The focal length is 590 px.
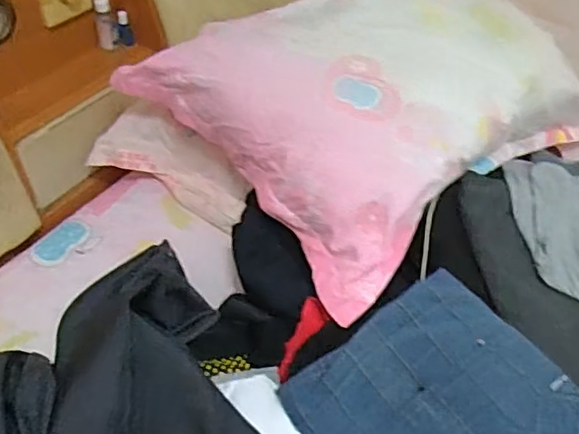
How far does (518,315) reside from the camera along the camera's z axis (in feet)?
2.164

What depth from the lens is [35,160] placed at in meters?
0.887

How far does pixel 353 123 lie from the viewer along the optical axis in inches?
27.50

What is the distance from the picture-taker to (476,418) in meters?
0.583

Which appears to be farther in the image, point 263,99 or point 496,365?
point 263,99

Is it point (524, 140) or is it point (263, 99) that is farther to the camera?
point (524, 140)

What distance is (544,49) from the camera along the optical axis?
2.862ft

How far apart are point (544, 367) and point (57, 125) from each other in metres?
0.741

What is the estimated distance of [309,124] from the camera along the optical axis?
702 millimetres

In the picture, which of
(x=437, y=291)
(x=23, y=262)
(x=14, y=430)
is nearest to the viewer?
(x=14, y=430)

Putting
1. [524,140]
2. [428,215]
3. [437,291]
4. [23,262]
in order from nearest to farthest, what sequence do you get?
[437,291]
[428,215]
[23,262]
[524,140]

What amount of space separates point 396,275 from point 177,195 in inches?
15.76

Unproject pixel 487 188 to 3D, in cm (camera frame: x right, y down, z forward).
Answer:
(25.4, -3.6, 74.4)

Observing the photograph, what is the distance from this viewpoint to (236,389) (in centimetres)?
65.6

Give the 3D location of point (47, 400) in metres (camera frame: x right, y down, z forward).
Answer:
(-0.234, 0.178, 0.588)

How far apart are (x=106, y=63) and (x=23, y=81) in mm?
162

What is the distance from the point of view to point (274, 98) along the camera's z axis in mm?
717

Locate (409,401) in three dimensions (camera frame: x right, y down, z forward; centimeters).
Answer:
(12.5, 19.2, 61.2)

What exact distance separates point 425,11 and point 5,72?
62.4 centimetres

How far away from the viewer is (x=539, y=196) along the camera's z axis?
29.18 inches

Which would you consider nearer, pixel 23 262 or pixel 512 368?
pixel 512 368

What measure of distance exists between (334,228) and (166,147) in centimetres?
37.0

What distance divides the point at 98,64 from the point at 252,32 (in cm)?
35.3
